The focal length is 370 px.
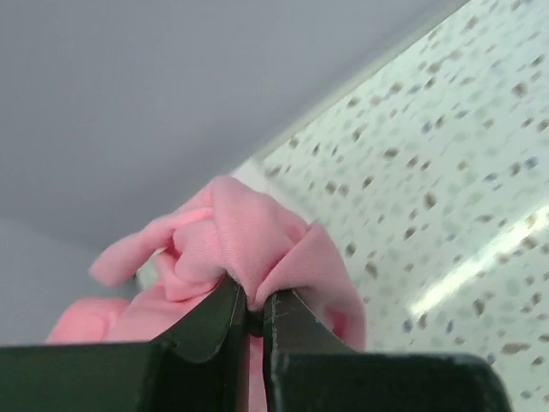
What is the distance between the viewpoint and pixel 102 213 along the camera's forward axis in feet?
2.082

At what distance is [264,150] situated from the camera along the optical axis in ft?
2.298

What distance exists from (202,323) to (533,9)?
0.784m

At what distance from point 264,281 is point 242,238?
18mm

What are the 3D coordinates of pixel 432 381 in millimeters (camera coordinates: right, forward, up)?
(14, 31, -15)

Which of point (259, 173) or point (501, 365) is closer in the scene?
point (501, 365)

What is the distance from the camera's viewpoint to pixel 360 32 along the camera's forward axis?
24.65 inches

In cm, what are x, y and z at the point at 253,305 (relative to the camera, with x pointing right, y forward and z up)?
(-0.6, 10.0, -2.6)

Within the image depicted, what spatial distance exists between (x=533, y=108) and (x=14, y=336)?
0.769m

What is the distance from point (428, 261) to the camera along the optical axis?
52.9cm

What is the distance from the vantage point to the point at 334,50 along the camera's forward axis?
2.061 feet

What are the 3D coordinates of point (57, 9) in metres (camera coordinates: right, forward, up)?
(-0.225, 0.386, 0.204)

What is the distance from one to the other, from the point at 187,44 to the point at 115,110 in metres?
0.132

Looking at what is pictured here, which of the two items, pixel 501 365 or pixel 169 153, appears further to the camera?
pixel 169 153

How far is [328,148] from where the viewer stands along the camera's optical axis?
0.656 m

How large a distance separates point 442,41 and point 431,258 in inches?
15.56

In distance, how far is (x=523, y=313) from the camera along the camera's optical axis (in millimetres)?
466

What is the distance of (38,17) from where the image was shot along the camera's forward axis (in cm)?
38.3

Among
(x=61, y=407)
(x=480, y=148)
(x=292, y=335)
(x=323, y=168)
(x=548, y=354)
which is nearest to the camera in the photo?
(x=61, y=407)

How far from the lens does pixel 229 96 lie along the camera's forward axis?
0.588 meters

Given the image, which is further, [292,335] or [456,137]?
[456,137]

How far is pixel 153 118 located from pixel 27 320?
0.312 metres

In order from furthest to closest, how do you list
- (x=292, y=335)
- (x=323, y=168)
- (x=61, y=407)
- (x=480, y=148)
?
(x=323, y=168) > (x=480, y=148) > (x=292, y=335) > (x=61, y=407)
